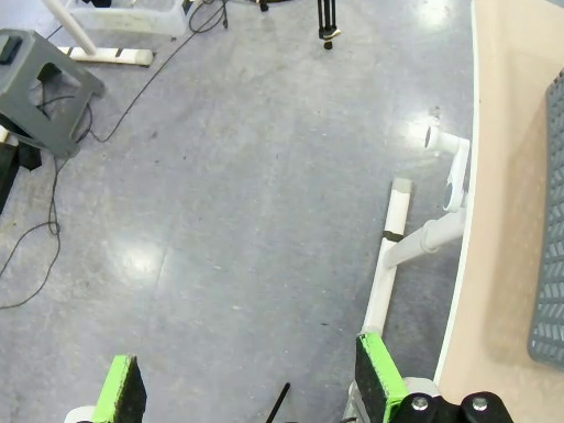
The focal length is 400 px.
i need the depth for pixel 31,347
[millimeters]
That's 1168 mm.
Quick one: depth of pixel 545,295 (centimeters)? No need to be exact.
Approximately 28 cm.
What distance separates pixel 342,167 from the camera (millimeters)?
It's about 1244 mm away.
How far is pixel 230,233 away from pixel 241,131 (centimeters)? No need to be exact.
It comes to 34 cm.
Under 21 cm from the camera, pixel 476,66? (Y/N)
N
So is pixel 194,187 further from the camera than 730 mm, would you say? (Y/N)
Y
